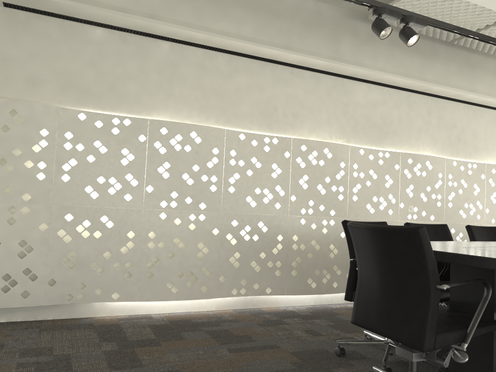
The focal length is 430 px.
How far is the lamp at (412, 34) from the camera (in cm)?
275.3
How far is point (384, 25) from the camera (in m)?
2.60
